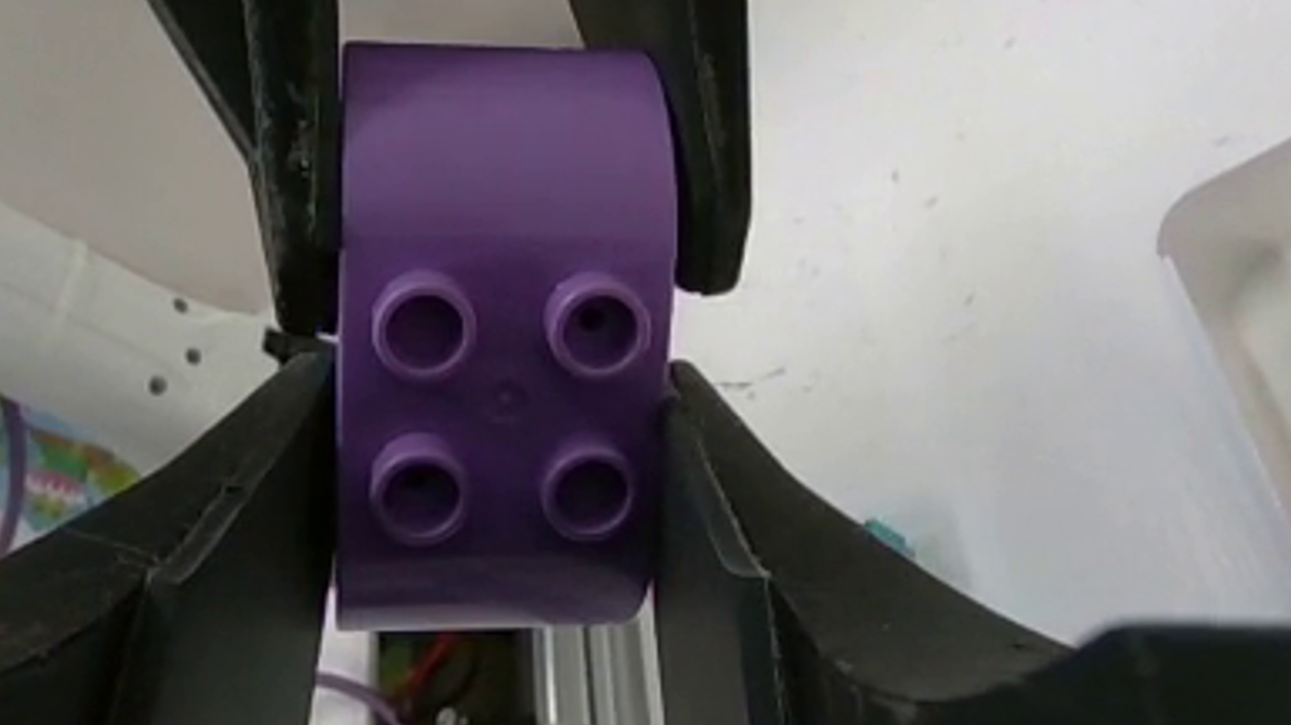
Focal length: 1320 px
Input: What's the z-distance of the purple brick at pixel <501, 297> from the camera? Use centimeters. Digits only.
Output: 12.5
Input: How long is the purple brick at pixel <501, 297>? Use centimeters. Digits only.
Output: 6.0
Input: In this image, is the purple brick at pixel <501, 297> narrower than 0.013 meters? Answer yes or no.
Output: no
